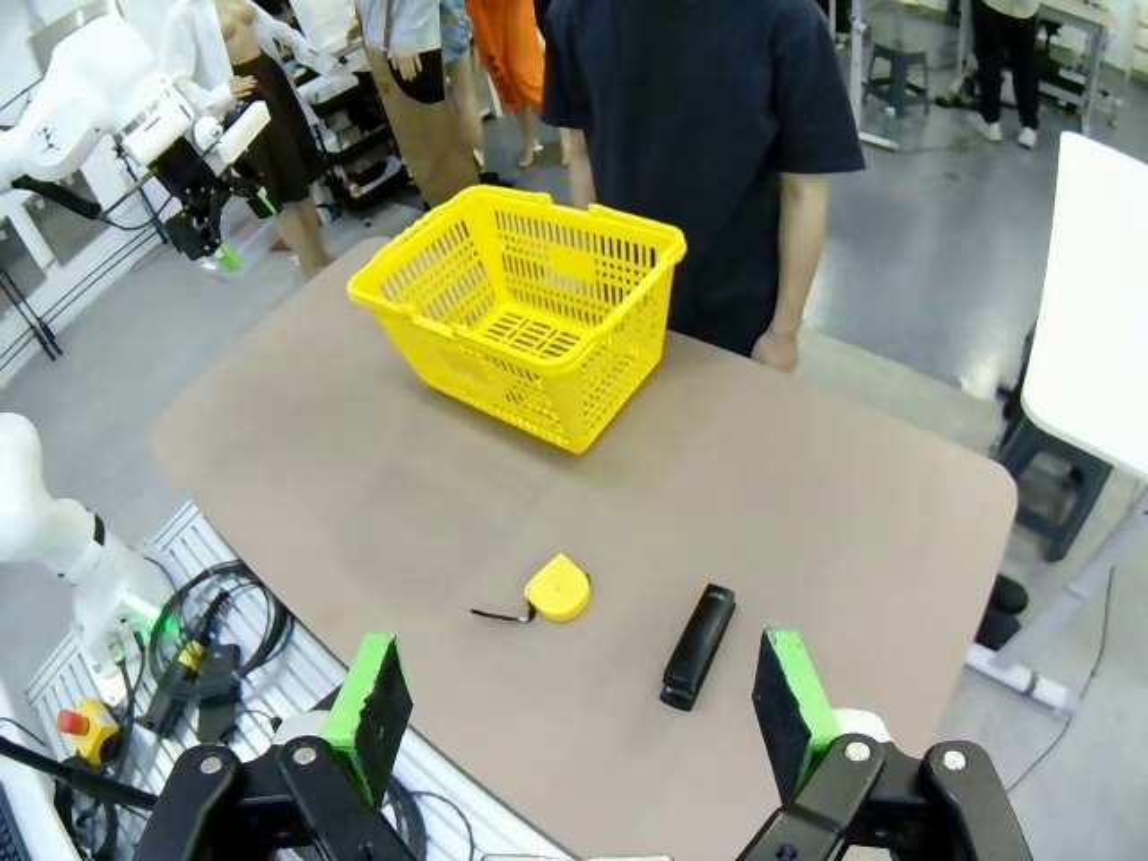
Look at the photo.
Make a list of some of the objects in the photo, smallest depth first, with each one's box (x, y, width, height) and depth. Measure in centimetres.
- yellow tape measure: [472, 554, 120, 68], 63.7 cm
- red emergency stop button: [57, 709, 33, 28], 66.8 cm
- white table: [969, 133, 179, 577], 72.3 cm
- white table: [0, 504, 569, 357], 80.4 cm
- yellow plastic basket: [350, 187, 335, 267], 93.8 cm
- gray plastic stool: [997, 411, 115, 150], 133.9 cm
- mannequin: [161, 0, 173, 280], 169.7 cm
- mannequin: [357, 0, 122, 206], 173.8 cm
- mannequin: [468, 0, 77, 169], 266.8 cm
- white table: [829, 0, 82, 152], 292.9 cm
- gray plastic stool: [865, 38, 64, 80], 301.8 cm

